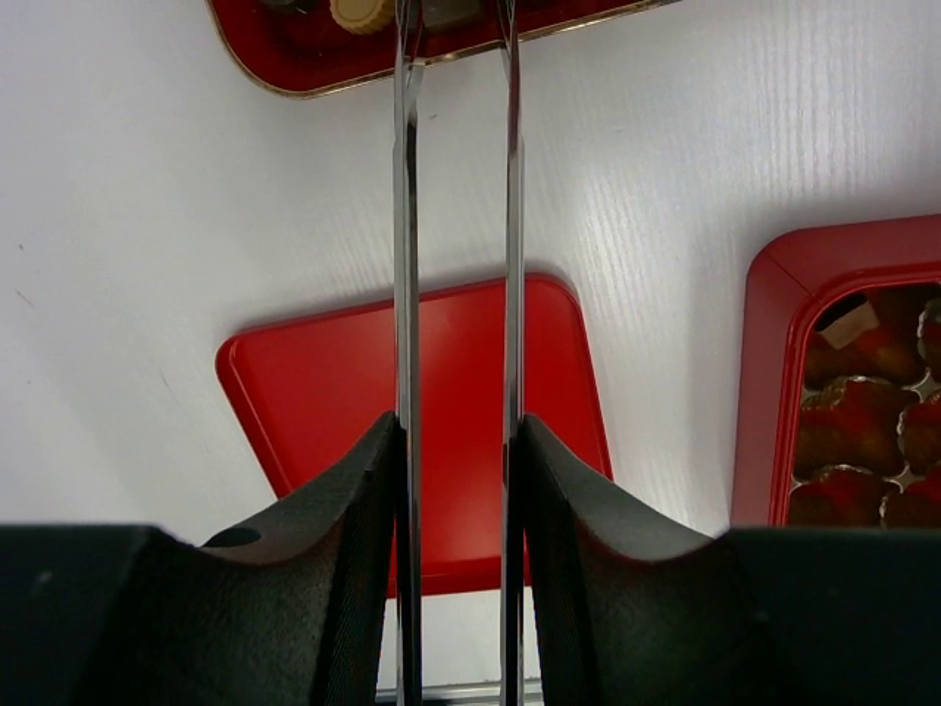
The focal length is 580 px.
Side offset from my fingertips to the tray seen at [294, 59] in inches? Answer: 2.6 inches to the left
